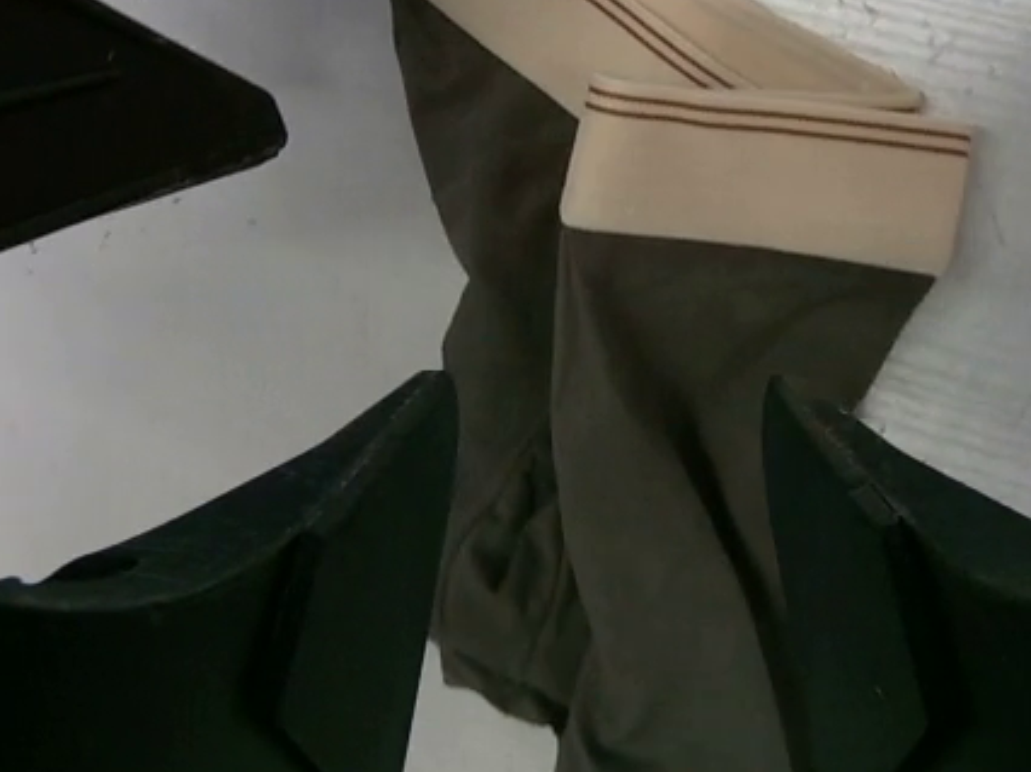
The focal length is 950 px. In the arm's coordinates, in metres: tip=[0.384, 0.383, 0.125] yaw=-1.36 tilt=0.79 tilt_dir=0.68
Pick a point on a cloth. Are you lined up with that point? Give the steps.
Cloth: pixel (698, 204)
Going straight down, the gripper lands at: (747, 296)
Error right in the image ~ -0.010 m
Error up in the image ~ 0.022 m
Image right, in the arm's axes = (cos(yaw), sin(yaw)) = (cos(-1.36), sin(-1.36)) = (0.209, -0.978)
Image up, in the arm's axes = (-sin(yaw), cos(yaw)) = (0.978, 0.209)
Move = error right * image right + error up * image up = -0.010 * (0.209, -0.978) + 0.022 * (0.978, 0.209) = (0.019, 0.014) m
Goal = tip + move = (0.384, 0.383) + (0.019, 0.014) = (0.403, 0.397) m
Length of the move = sqrt(0.019**2 + 0.014**2) = 0.024 m
Lined up (within 0.02 m)? 0.024 >= 0.02, so no
